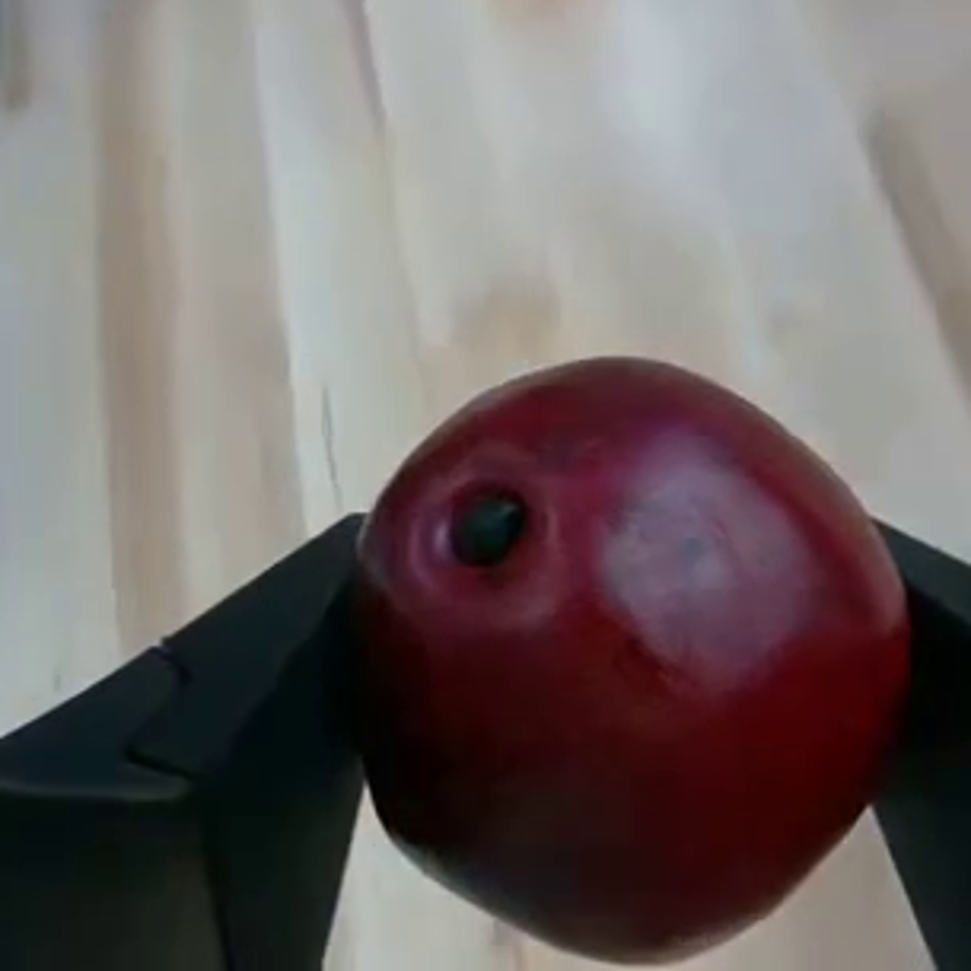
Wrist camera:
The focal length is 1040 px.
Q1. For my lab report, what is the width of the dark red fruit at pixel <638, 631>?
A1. Approximately 4.4 centimeters.

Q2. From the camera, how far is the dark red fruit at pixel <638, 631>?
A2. Approximately 7.4 centimeters.

